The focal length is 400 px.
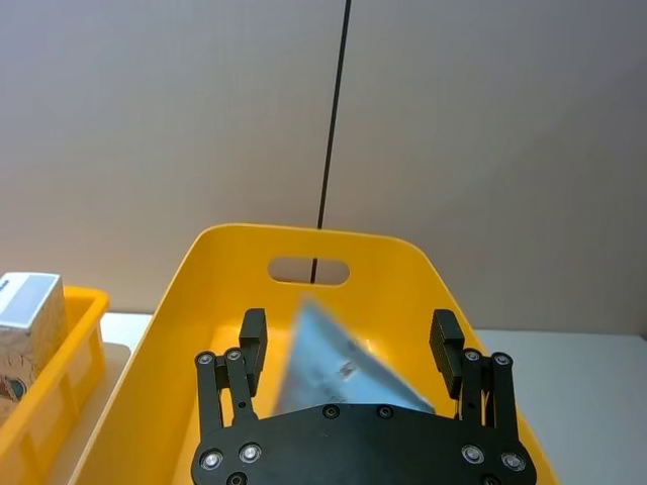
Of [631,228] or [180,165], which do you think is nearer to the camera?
[180,165]

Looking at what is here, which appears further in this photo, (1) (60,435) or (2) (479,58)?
(2) (479,58)

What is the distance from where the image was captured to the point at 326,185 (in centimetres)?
37.2

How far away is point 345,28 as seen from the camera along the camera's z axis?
31.2 centimetres

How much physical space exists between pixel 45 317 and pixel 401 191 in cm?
30.2

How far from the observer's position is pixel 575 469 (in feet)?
1.07

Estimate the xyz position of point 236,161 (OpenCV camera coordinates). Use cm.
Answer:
(-8.0, -7.3, 35.4)

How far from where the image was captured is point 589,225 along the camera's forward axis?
0.41 metres

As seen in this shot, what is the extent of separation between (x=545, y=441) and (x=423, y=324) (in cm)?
15.1

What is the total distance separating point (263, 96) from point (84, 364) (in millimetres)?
257

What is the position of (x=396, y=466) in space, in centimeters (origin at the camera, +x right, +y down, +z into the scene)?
(1.9, 5.8, 10.3)

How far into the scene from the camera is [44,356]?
0.870ft

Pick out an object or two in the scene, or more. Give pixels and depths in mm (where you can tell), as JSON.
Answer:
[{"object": "pale blue-and-white tube", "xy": [334, 368]}, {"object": "large yellow bin", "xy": [202, 302], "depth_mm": 351}]

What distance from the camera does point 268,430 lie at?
0.11 metres

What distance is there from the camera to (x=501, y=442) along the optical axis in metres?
0.11

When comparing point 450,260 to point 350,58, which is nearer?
point 350,58

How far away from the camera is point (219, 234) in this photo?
1.175ft

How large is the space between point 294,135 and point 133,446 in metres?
0.26
